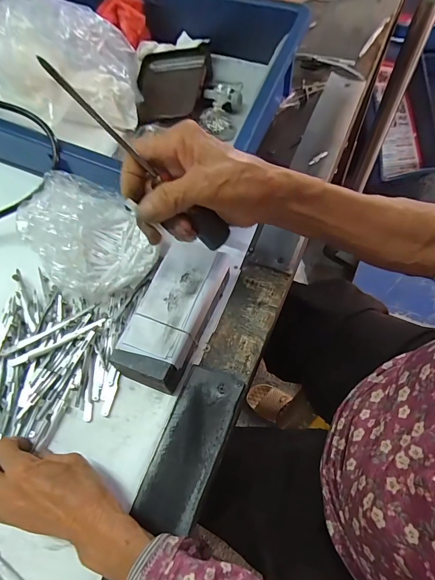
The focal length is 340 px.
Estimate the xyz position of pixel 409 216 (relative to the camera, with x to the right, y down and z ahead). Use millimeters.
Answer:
(167, -57, 317)

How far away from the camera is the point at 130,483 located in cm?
28.0

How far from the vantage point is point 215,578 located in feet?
0.677

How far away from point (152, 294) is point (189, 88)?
0.327 meters

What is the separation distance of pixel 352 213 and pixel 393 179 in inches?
46.01

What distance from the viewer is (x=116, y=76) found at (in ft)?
1.605

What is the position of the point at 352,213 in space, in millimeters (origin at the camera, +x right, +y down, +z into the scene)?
(114, -57, 308)

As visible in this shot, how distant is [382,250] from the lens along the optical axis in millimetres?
327

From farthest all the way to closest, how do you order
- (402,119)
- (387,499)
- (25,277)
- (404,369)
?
(402,119) → (25,277) → (404,369) → (387,499)

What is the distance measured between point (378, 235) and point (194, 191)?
0.169 m

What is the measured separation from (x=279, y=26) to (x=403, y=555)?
23.30 inches

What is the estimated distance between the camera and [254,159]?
0.933 feet

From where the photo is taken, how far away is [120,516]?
22.9 cm

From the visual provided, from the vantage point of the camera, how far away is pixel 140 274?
0.390 m

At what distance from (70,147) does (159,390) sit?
0.282 m

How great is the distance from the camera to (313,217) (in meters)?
0.305

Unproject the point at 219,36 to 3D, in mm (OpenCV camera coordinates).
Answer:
(4, -324, 563)

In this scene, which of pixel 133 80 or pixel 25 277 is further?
pixel 133 80

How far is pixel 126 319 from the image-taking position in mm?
383

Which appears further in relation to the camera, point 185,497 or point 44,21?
point 44,21

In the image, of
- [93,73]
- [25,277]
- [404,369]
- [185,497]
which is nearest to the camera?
[185,497]

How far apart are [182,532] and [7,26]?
0.526 meters

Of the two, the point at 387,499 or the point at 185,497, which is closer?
the point at 387,499
